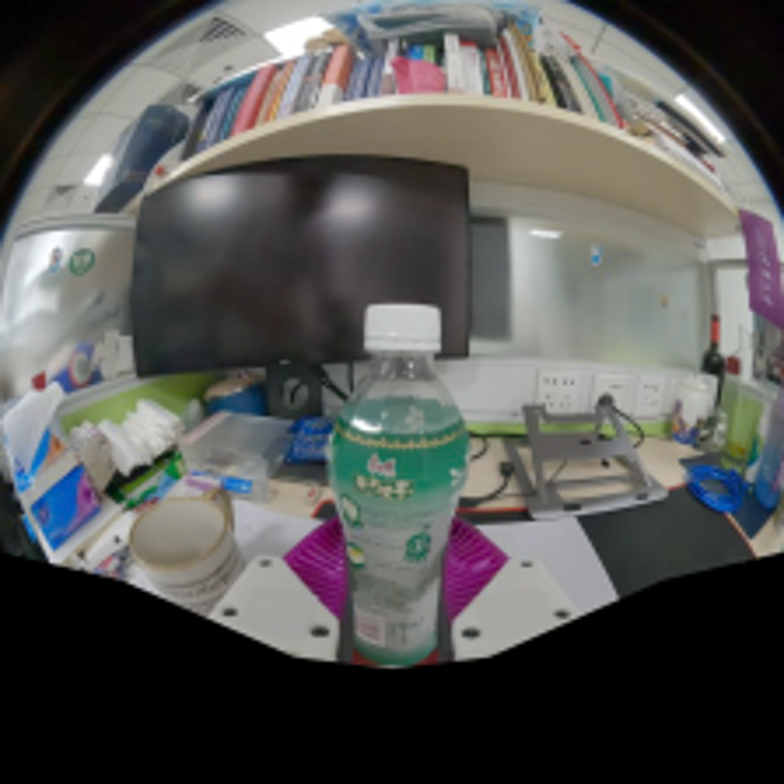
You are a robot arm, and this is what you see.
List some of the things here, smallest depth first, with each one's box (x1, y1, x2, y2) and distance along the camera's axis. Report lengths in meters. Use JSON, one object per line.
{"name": "white paper cup", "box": [130, 490, 245, 612], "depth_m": 0.194}
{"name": "white paper sheet", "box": [480, 518, 616, 612], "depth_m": 0.245}
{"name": "clear plastic box", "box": [178, 413, 294, 500], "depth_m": 0.360}
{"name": "black computer monitor", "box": [133, 158, 469, 374], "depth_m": 0.381}
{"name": "blue snack packet", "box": [284, 416, 332, 466], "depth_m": 0.455}
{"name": "gray laptop stand", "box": [504, 396, 668, 518], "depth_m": 0.467}

